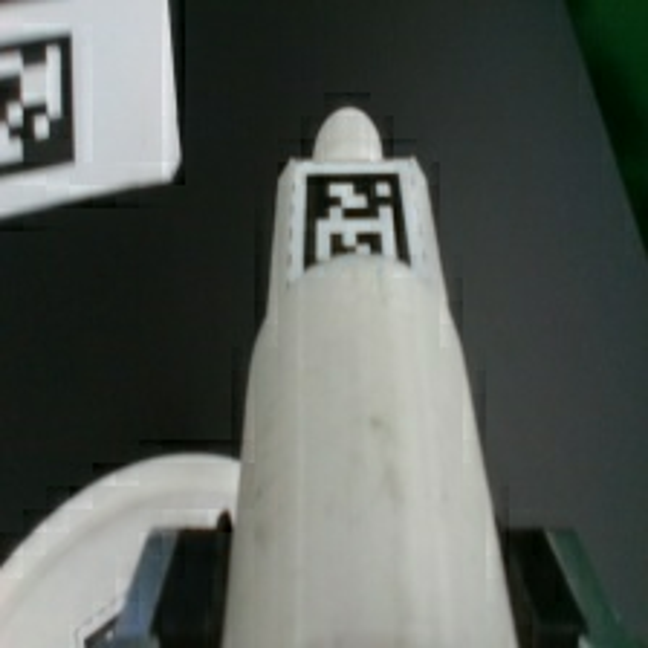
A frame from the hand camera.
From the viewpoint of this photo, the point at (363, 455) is 6.7 centimeters away.
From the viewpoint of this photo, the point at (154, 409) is 19.8 centimeters away.
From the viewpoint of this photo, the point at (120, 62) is 23.0 centimeters away.
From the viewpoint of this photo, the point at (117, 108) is 22.4 centimeters away.
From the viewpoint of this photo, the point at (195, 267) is 21.4 centimeters away.
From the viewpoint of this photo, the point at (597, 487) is 22.0 centimeters away.
